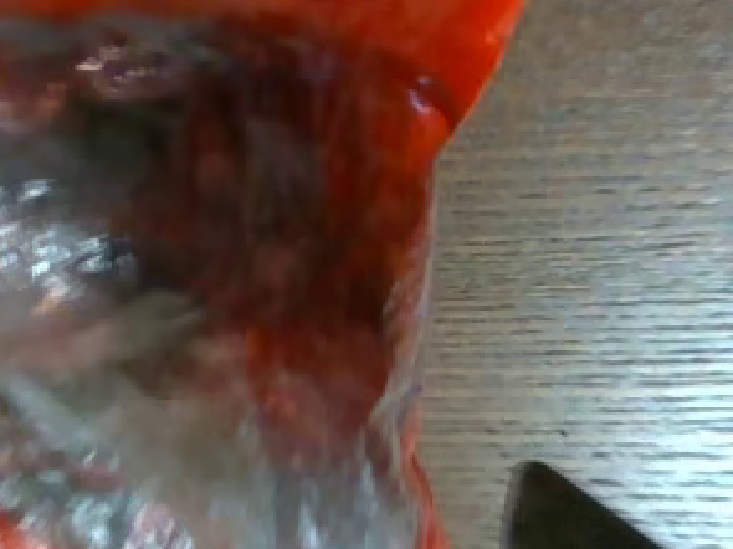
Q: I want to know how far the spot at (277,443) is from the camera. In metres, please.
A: approximately 0.099 m
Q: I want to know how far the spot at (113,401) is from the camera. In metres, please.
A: approximately 0.097 m
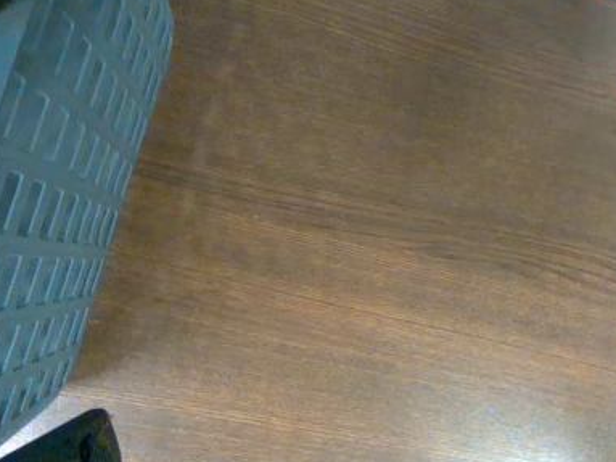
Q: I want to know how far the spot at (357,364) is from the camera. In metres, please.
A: approximately 0.445 m
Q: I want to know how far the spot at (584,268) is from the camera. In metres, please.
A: approximately 0.452 m
